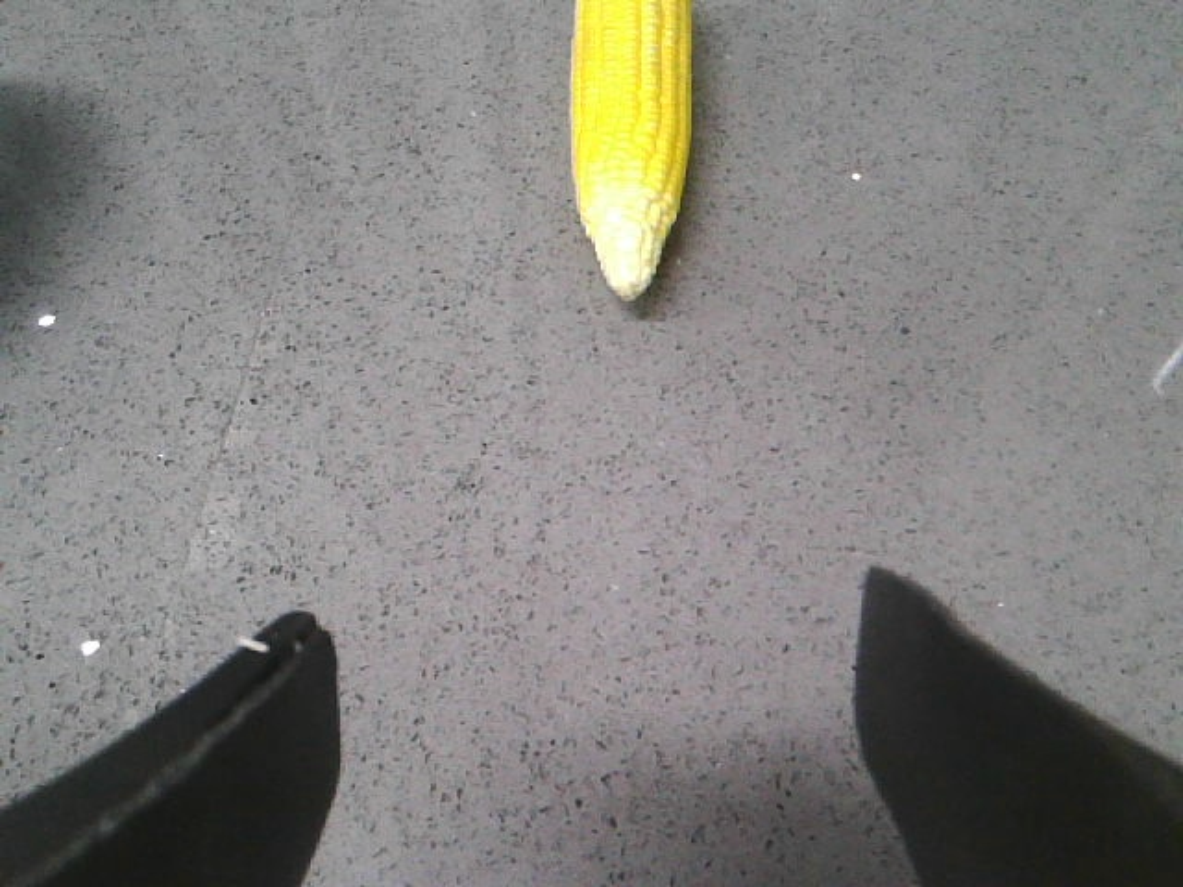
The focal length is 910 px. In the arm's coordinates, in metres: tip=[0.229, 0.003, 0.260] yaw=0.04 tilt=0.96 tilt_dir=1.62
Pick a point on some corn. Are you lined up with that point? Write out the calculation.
Corn: pixel (631, 47)
Where the gripper would land if lowered straight down: (623, 868)
Error right in the picture ~ 0.014 m
Error up in the picture ~ 0.280 m
Picture right, in the arm's axes = (cos(yaw), sin(yaw)) = (cos(0.04), sin(0.04)) = (0.999, 0.040)
Picture up, in the arm's axes = (-sin(yaw), cos(yaw)) = (-0.040, 0.999)
Move = error right * picture right + error up * picture up = 0.014 * (0.999, 0.040) + 0.280 * (-0.040, 0.999) = (0.003, 0.280) m
New position = tip + move = (0.229, 0.003) + (0.003, 0.280) = (0.232, 0.283) m
Distance to move = sqrt(0.003**2 + 0.280**2) = 0.280 m
Lined up (within 0.02 m)? 0.280 >= 0.02, so no
